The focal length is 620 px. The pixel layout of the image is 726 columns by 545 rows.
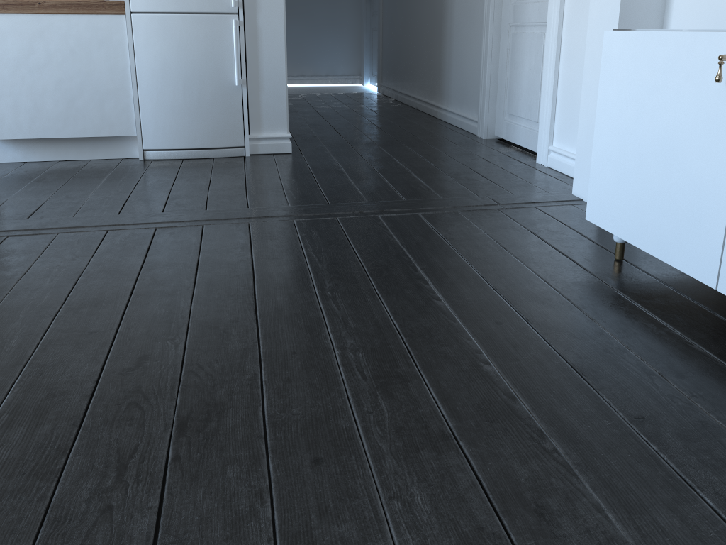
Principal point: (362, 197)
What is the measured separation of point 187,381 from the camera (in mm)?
1346

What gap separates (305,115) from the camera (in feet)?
18.0

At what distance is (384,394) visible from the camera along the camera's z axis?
130 cm

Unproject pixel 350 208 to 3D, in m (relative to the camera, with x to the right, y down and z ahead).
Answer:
(-0.05, 0.04, 2.63)

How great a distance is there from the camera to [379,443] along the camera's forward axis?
1.15 meters

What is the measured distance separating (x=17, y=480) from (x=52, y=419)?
0.17 metres

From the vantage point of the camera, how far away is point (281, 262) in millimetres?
2031

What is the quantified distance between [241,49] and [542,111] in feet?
5.67

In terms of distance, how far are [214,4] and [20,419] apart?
2.69 m

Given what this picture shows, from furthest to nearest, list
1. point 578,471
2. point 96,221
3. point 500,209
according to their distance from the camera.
point 500,209, point 96,221, point 578,471

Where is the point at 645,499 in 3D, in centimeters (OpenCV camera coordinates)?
(46, 49, 101)

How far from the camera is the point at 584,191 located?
2761 mm

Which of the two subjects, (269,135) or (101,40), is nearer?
(101,40)

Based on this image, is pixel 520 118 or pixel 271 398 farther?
pixel 520 118

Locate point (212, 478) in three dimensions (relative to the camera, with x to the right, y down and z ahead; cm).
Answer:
(-25, 47, 106)

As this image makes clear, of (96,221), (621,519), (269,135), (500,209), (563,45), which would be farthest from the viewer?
(269,135)

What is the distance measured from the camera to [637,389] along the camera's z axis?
1321mm

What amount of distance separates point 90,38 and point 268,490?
302cm

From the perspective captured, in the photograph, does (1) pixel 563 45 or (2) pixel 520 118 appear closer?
(1) pixel 563 45

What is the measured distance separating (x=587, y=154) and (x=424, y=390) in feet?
5.74

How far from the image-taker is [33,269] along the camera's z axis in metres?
1.97

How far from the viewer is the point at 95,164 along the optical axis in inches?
137

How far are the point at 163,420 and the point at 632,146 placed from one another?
57.0 inches
